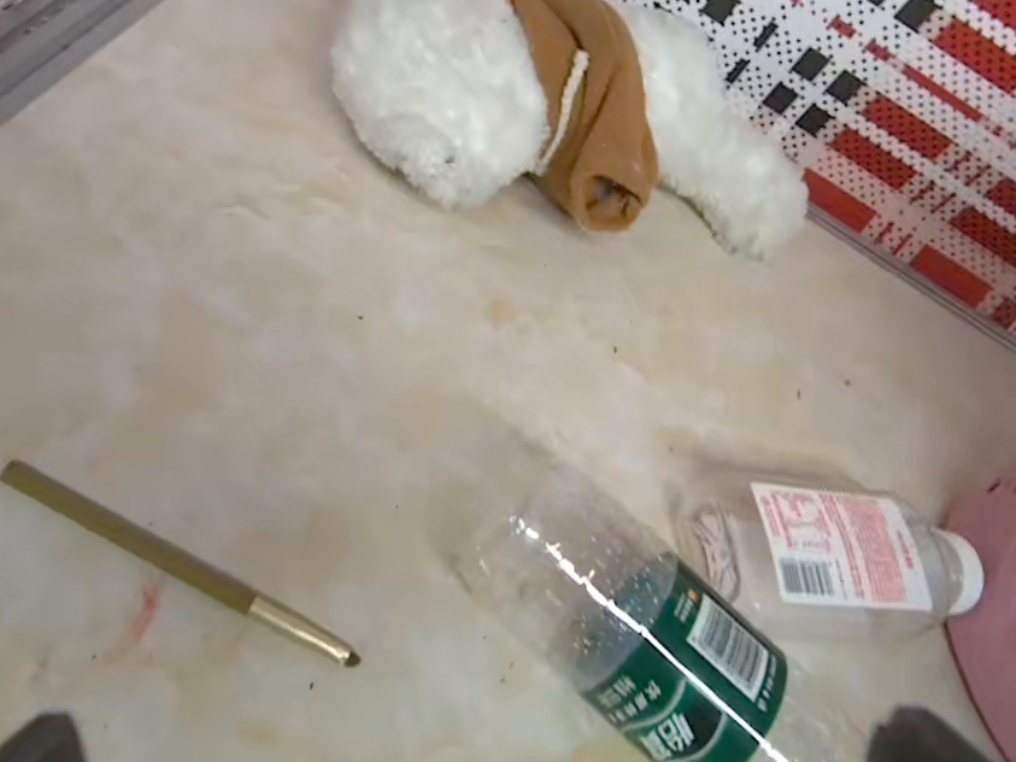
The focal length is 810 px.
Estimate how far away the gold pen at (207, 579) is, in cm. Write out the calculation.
Actual span ≈ 14.5 cm
Endpoints: (4, 468), (359, 663)
Span in the image = √((359 - 4)² + (663 - 468)²) = 405 px
Depth = focal length · actual span / span in the image = 810 · 14.5 / 405 = 29.0 cm
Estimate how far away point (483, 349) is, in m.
0.413
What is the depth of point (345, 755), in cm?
28.9
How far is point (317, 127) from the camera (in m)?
0.451
